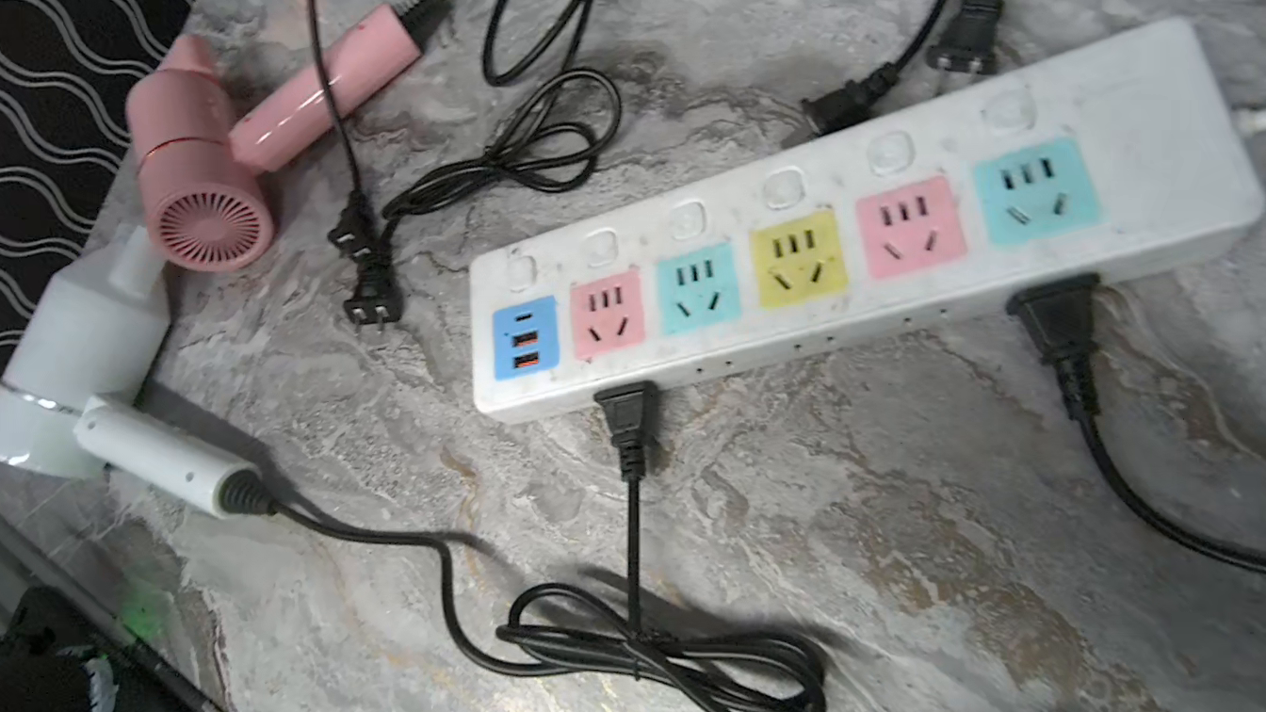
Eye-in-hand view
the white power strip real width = 8.2 cm
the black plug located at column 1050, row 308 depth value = 23.0 cm
